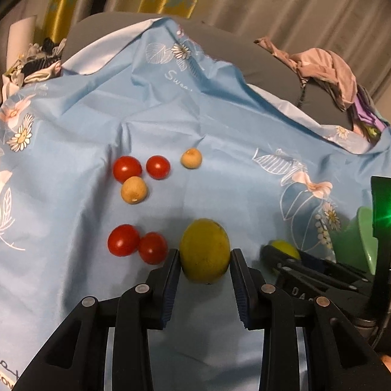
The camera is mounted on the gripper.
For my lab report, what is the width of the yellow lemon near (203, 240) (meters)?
0.032
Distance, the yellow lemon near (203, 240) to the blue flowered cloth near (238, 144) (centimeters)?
19.1
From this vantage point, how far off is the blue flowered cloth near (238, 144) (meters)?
0.255
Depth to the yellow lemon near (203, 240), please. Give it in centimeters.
10.7
